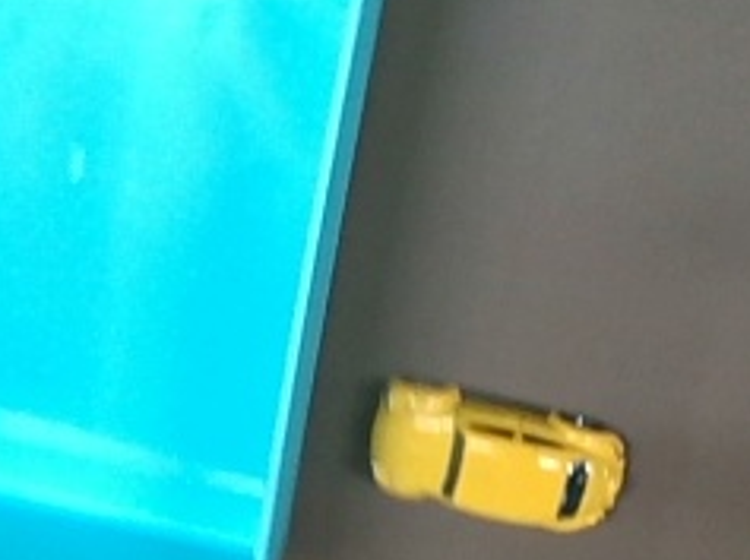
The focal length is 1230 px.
Question: width of the car? No need to be exact.
Answer: ~48 mm

Question: Give me the depth of the car. No need to be exact.
Answer: ~500 mm

Question: In the real world, how long is the car? No need to be exact.
Answer: ~106 mm

